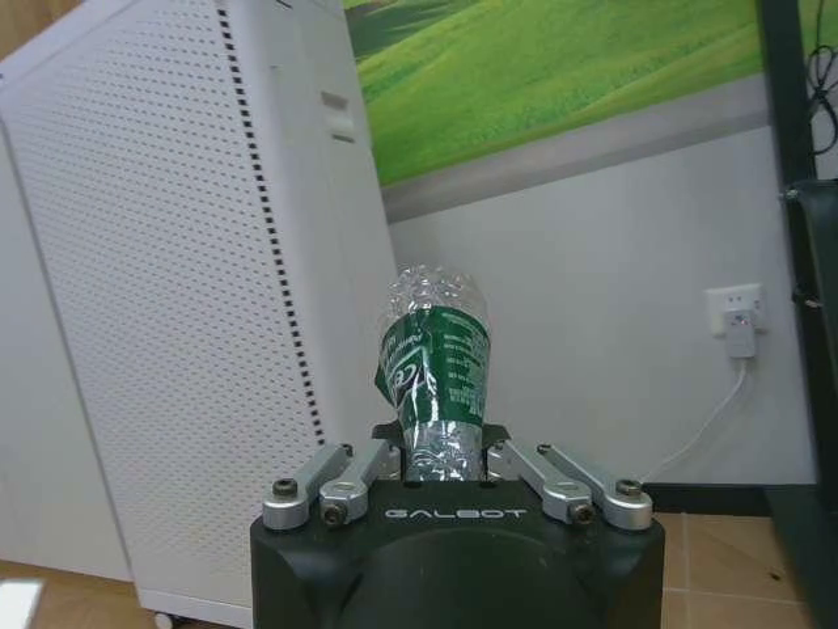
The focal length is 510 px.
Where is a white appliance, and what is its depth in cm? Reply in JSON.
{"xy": [187, 136], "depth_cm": 69.0}
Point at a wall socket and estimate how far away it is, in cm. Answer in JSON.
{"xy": [735, 298], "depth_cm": 88.4}
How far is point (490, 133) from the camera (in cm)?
102.3
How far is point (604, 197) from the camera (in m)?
0.953
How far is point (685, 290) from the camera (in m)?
0.924
